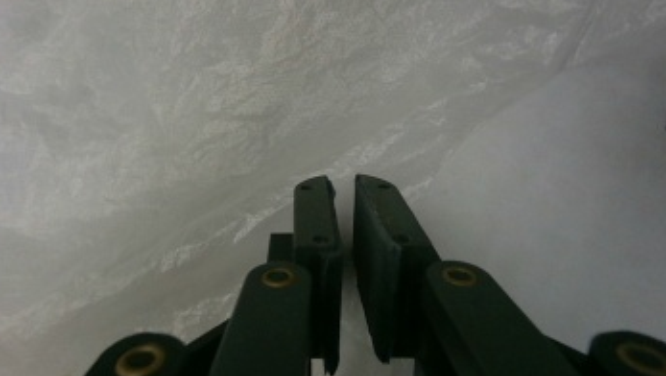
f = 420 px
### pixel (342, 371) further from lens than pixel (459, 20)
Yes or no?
No

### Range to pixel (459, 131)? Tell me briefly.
12.3 cm, roughly.

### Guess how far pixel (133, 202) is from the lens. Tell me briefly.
12.7 cm, roughly.

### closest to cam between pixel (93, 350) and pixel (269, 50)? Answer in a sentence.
Pixel (93, 350) is nearer the lens.

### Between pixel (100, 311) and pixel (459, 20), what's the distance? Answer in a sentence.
The distance is about 13.6 cm.

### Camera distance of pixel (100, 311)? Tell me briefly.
Estimated at 10.3 cm.

